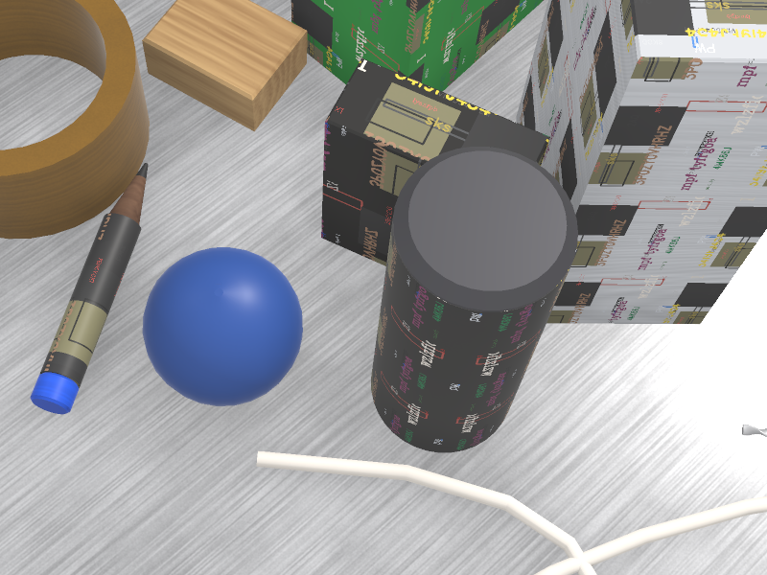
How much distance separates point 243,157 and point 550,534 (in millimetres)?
194

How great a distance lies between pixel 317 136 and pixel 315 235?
4.6cm

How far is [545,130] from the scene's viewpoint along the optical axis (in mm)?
469

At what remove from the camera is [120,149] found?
0.486 metres

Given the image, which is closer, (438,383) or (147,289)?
(438,383)

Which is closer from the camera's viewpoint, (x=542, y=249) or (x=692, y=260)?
(x=542, y=249)

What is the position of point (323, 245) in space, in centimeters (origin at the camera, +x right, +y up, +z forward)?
(-2.4, 1.6, 50.4)

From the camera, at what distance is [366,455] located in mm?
468

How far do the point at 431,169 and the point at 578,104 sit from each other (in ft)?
0.234

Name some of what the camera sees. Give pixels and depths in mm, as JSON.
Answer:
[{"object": "ball", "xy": [222, 326], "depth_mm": 428}, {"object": "can", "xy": [467, 293], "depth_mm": 351}]

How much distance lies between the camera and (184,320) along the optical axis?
1.409ft

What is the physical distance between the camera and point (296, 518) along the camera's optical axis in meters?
0.457

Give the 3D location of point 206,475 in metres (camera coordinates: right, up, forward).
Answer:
(-0.064, -0.068, 0.462)

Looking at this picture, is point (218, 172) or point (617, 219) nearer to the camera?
point (617, 219)

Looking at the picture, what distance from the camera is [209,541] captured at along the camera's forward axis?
17.77 inches

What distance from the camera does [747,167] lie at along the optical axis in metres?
0.390

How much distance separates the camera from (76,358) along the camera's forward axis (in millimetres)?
463

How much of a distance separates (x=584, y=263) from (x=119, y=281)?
0.174 m
